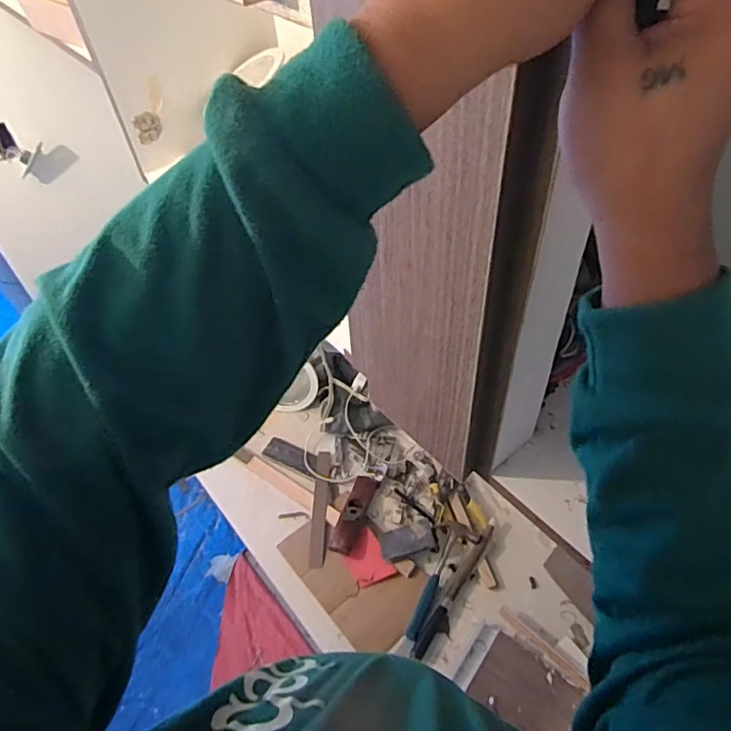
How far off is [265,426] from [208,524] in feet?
3.30

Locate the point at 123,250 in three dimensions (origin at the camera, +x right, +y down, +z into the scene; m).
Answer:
(-0.096, -0.045, 0.214)

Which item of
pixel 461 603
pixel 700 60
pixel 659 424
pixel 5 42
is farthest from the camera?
pixel 5 42

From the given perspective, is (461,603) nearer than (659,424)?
No

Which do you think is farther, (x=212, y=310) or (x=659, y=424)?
(x=659, y=424)

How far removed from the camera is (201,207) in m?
0.21

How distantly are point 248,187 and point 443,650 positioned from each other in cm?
105.3

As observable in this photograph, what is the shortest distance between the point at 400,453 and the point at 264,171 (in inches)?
45.08

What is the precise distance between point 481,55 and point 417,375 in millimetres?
376

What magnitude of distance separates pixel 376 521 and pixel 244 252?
106.7 cm

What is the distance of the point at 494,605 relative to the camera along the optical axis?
3.540 ft

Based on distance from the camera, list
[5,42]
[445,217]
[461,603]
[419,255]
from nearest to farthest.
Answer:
[445,217], [419,255], [461,603], [5,42]

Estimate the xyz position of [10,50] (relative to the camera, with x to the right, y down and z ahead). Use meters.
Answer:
(-0.875, -0.777, 1.336)

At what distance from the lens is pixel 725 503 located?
0.25 m

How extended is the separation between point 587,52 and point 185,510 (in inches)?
89.62

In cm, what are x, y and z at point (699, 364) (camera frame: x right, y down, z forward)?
(15.6, -0.1, 25.3)

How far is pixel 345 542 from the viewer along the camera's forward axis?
1.14 metres

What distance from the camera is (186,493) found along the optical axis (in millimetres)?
2269

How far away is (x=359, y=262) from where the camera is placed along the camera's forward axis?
24.4cm

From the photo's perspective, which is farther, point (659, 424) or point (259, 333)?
point (659, 424)

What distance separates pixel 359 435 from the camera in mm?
1322

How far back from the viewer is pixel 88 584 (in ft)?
0.77

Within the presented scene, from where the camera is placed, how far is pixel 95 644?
9.42 inches
